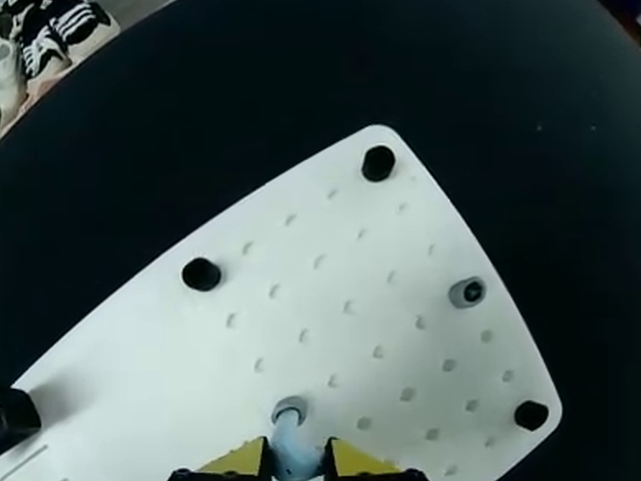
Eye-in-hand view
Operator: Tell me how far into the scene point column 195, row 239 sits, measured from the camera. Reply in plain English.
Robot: Looking through the camera, point column 195, row 239 is about 5 inches away.
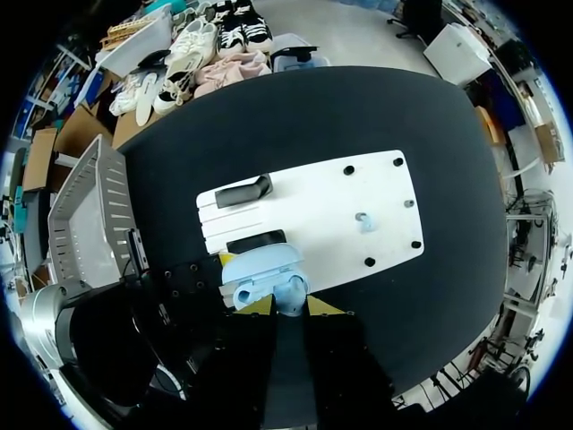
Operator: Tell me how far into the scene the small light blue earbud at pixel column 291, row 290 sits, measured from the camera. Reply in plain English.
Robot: Looking through the camera, the small light blue earbud at pixel column 291, row 290 is about 4 inches away.
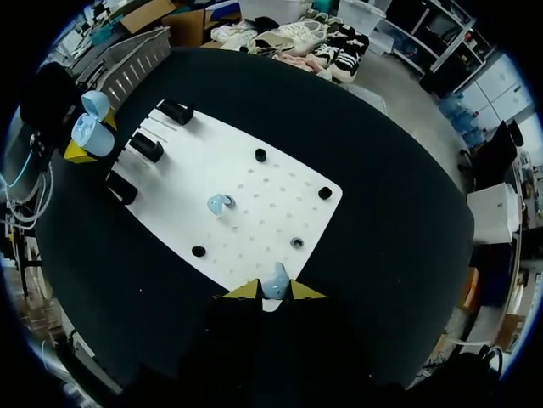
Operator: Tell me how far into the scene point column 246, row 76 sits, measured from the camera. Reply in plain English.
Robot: Looking through the camera, point column 246, row 76 is about 9 inches away.
